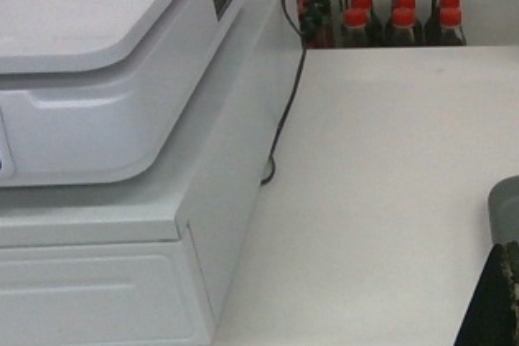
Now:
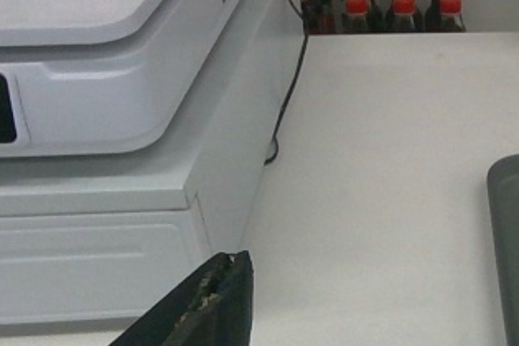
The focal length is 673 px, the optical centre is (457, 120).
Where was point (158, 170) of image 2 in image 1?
[149, 199]
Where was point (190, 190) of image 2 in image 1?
[181, 219]
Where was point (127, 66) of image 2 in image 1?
[116, 94]
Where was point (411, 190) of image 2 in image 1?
[410, 212]
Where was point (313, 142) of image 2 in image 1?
[311, 161]
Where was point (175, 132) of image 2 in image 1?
[167, 158]
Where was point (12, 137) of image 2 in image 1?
out of view
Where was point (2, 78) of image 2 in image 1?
out of view
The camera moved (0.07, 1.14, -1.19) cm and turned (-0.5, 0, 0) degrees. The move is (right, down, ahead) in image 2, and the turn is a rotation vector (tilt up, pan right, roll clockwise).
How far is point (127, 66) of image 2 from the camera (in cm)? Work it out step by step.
Same point in image 1: (116, 94)
Lens distortion: small
Corrected for the turn = (116, 94) rotated by (0.5, 0, 0) degrees = (116, 88)
Shift in y = 88 - 66 = 22 px
Pixels from centre = 88 - 120 = -32 px
Depth = (focal length * move down - pixels from centre * move ahead) / shift = (673 * 1.14 - (-32) * (-1.19)) / 22 = (767.22 - 38.08) / 22 = 729.14 / 22 = 33.1 cm
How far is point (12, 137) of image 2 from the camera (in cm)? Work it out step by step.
Same point in image 1: out of view, so can't triangulate
Estimated depth: about 32.7 cm
